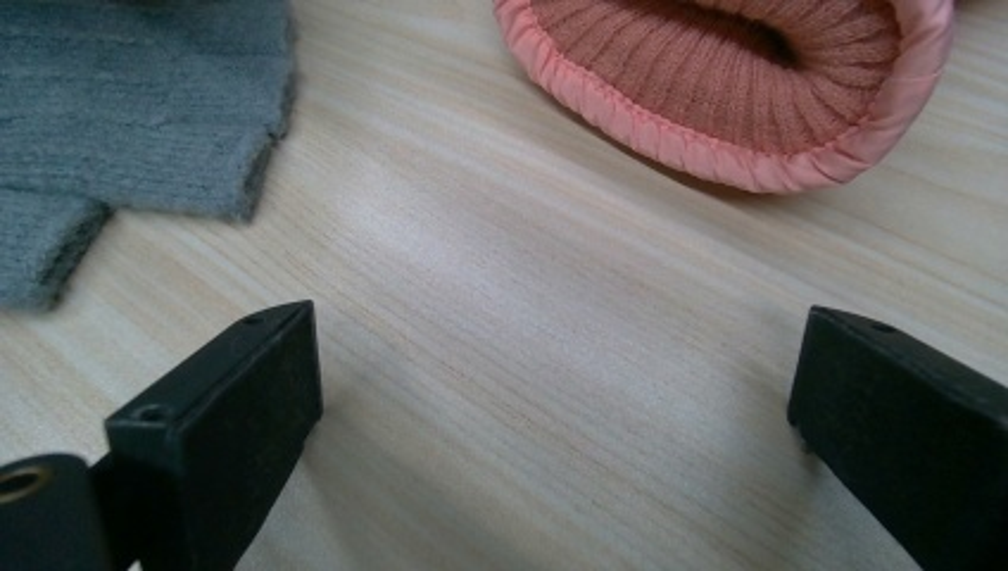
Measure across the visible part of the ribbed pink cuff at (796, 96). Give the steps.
Actual size ≈ 7.4 cm
Edges: (552, 96), (928, 96)
Size in the image = 928 - 552 = 376 px
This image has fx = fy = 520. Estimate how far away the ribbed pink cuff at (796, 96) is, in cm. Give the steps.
Depth = focal length × actual size / size in the image = 520 × 7.4 / 376 = 10.2 cm
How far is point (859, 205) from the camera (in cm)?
12.1
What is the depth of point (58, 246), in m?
0.11
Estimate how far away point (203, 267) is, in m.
0.12
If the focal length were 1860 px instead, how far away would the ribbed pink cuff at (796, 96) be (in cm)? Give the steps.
Depth = focal length × actual size / size in the image = 1860 × 7.4 / 376 = 36.6 cm
